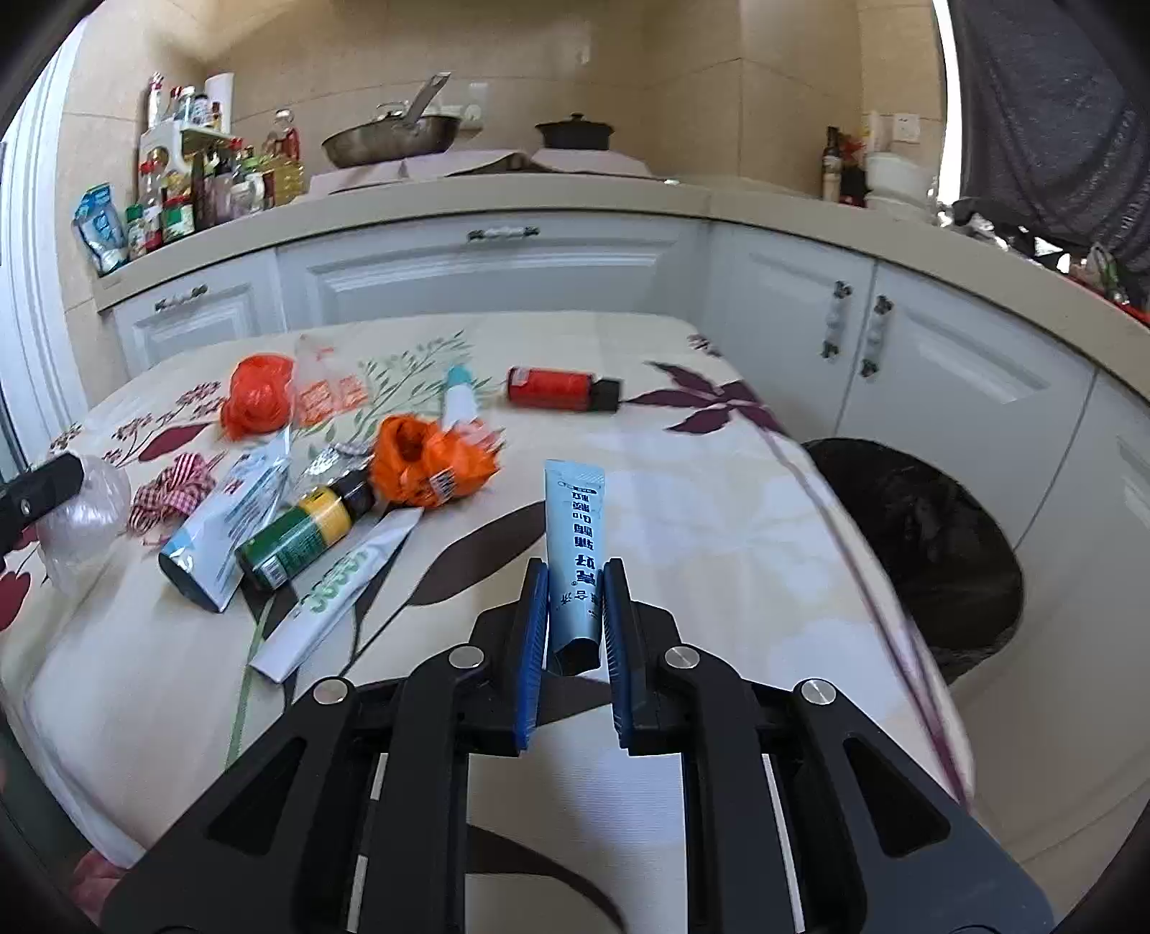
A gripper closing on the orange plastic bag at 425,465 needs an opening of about 33 millimetres.
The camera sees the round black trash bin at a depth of 315 millimetres.
